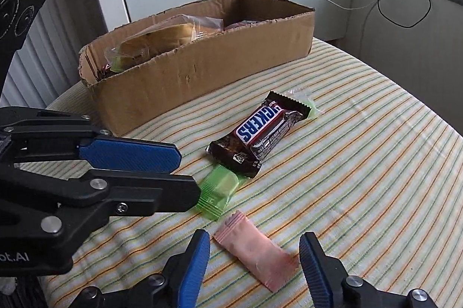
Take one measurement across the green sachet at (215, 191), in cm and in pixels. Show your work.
Physical size: about 3.5 cm
Opposite edges: (202, 215), (228, 169)
Size in the image = sqrt((228 - 202)^2 + (215 - 169)^2) = 53 px
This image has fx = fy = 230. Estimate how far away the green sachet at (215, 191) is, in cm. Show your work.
Distance from the camera = focal length * physical size / size in the image = 230 * 3.5 / 53 = 15.2 cm
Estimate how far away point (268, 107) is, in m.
0.17
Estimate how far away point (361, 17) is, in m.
0.50
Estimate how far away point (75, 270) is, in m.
0.11
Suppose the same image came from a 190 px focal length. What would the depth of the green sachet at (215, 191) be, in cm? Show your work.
Distance from the camera = focal length * physical size / size in the image = 190 * 3.5 / 53 = 12.5 cm
